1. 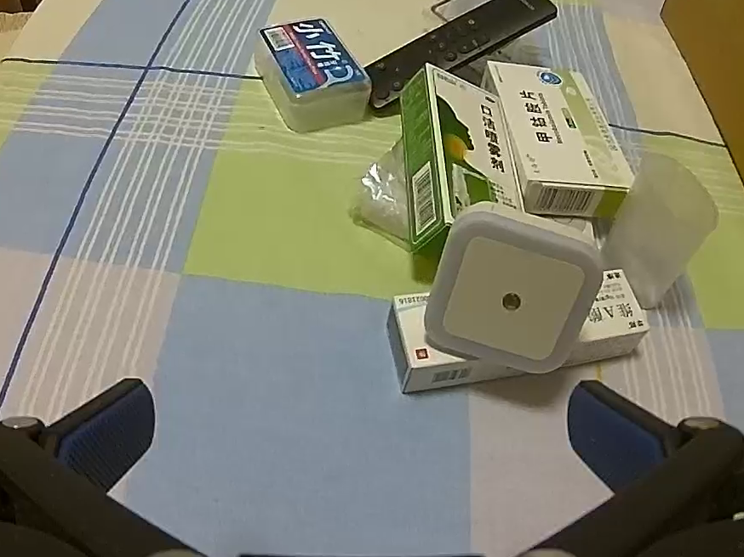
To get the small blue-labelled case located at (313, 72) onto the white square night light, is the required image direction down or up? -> down
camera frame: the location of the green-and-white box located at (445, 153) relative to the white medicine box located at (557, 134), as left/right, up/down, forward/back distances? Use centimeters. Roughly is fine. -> left 7 centimeters, down 2 centimeters, back 4 centimeters
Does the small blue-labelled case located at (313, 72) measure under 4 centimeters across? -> no
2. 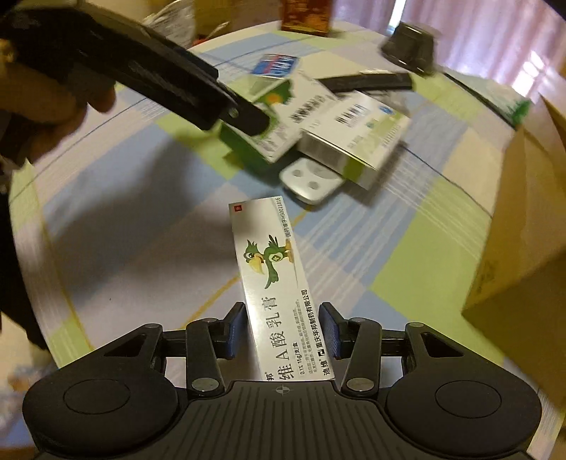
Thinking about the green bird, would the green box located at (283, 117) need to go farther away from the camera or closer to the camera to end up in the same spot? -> closer
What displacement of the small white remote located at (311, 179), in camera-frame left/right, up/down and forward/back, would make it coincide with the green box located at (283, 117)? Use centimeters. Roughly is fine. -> left 2 centimeters, up 6 centimeters, forward 0 centimeters
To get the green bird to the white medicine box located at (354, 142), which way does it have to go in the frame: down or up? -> up
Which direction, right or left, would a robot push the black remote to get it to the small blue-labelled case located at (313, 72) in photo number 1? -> left
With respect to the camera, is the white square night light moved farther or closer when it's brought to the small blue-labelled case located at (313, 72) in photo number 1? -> farther
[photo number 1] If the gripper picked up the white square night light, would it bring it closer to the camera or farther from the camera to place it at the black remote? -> farther
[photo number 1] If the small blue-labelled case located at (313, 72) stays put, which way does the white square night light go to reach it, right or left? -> left
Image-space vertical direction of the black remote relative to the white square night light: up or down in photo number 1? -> up
